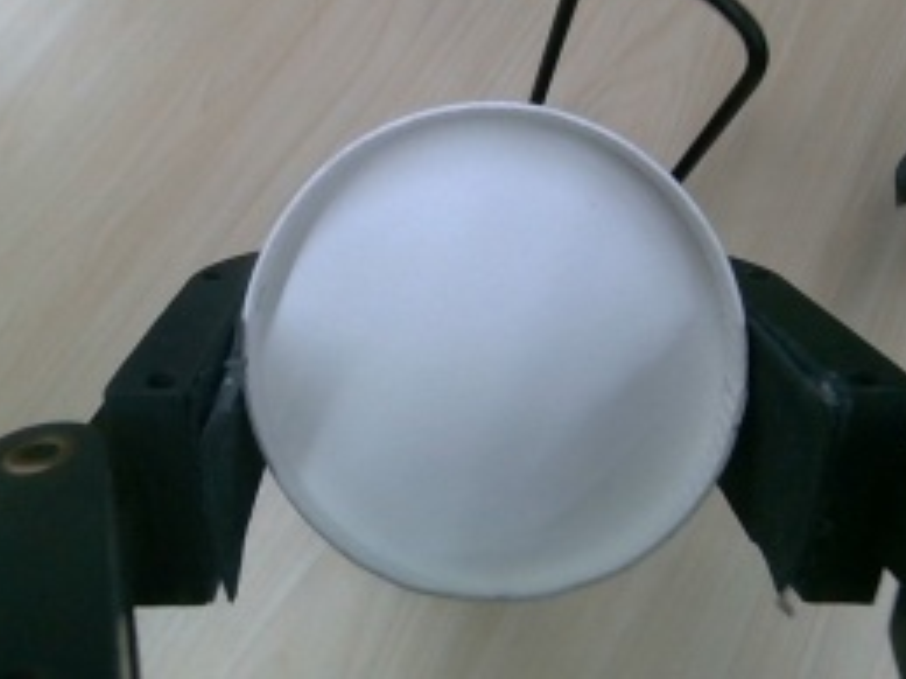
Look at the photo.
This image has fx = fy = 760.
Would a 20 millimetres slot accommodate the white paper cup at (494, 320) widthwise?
No
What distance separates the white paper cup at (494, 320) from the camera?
3.3 inches
